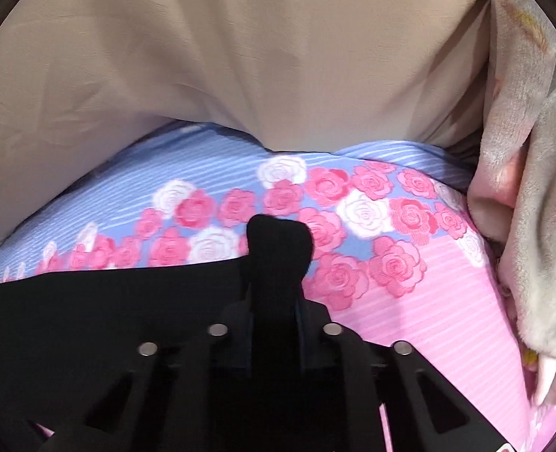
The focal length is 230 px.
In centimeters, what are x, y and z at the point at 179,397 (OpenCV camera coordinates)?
(-2.6, 4.4, 4.4)

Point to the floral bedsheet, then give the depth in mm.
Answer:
(405,314), 91 mm

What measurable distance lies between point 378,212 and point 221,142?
126 millimetres

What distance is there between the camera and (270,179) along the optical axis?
5.69 inches

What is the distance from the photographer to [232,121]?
0.16 meters

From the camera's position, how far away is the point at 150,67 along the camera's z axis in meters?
0.12

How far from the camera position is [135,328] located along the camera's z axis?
102mm

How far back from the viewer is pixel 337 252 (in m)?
0.11

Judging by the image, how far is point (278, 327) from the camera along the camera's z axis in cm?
9.2

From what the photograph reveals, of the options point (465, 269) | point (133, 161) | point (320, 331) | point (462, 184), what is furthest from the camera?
point (133, 161)

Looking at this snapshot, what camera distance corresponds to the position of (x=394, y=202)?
0.407ft

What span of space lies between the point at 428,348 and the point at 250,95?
0.18 metres

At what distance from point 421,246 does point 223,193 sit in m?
0.12

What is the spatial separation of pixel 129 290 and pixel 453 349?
18.2 centimetres

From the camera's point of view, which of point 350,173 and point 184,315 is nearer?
point 184,315

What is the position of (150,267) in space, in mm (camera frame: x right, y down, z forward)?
(-76, 24, 122)

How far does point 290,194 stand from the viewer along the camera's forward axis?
136 millimetres
